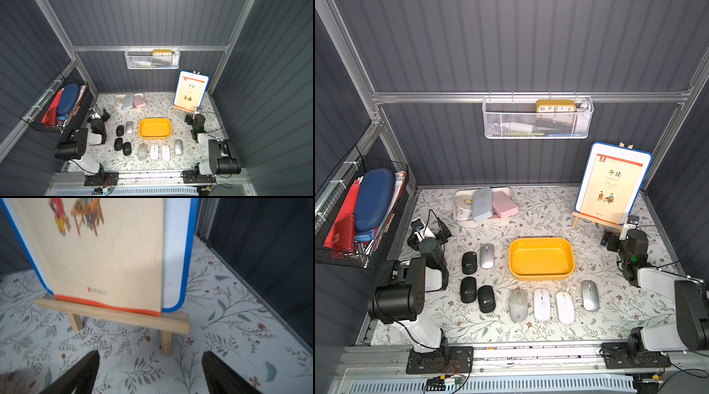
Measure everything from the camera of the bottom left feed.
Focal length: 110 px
Operator: Tell me the gap between the fingertips and the wooden easel at 118,315.
(A) 67 mm
(B) 129 mm
(C) 34 mm
Robot: A
